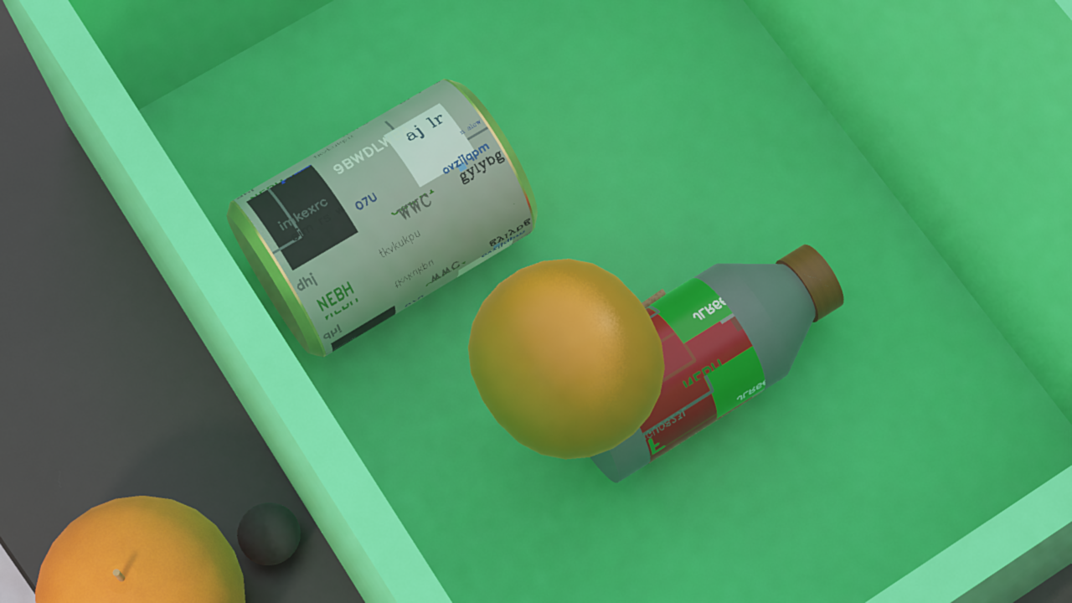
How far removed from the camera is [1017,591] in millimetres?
756

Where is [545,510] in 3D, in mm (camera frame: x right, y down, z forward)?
(4, 86, 816)

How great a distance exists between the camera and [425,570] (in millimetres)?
587

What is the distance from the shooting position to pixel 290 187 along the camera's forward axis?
2.598 feet

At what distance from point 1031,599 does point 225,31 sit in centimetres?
41.8

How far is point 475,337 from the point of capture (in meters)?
0.730

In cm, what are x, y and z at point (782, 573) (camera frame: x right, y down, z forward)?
(10.0, 11.1, 80.6)

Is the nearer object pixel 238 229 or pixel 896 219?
pixel 238 229

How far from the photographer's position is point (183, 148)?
874 millimetres

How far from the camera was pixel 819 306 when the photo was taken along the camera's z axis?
809mm

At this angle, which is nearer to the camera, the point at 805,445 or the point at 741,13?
the point at 805,445

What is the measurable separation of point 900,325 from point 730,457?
9.4cm

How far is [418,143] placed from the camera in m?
0.793

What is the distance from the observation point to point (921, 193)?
0.836 meters

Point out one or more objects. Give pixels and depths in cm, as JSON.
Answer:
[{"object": "can", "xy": [384, 216], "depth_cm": 78.5}, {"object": "ball", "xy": [269, 533], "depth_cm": 79.1}]

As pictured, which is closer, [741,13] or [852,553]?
[852,553]

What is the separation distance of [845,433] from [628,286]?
111mm

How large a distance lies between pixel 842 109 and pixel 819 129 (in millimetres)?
17
